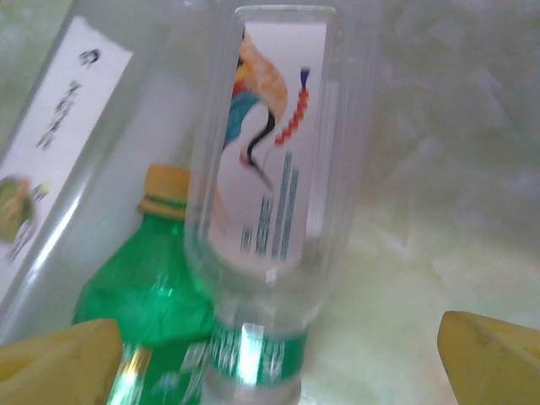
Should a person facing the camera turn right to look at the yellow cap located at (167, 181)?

yes

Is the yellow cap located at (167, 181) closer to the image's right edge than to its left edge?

no

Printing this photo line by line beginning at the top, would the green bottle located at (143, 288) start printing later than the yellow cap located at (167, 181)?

yes

